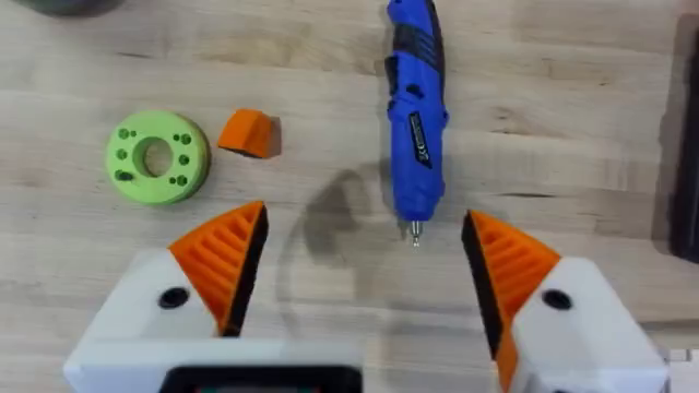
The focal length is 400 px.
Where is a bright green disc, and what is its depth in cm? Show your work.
Position in the image: (151, 126)
Opposite edges: (106, 157), (208, 157)
Size in the image = 208 - 106 = 102 px
Actual size: about 9.1 cm
Distance from the camera = focal length * actual size / size in the image = 400 * 9.1 / 102 = 35.7 cm
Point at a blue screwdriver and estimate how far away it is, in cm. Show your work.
Position in the image: (418, 116)
Opposite edges: (391, 124), (447, 120)
Size in the image = sqrt((447 - 391)^2 + (124 - 120)^2) = 56 px
Actual size: about 5.1 cm
Distance from the camera = focal length * actual size / size in the image = 400 * 5.1 / 56 = 36.4 cm
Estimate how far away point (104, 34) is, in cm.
38.9
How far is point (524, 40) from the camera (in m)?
0.39
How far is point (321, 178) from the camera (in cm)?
38.9
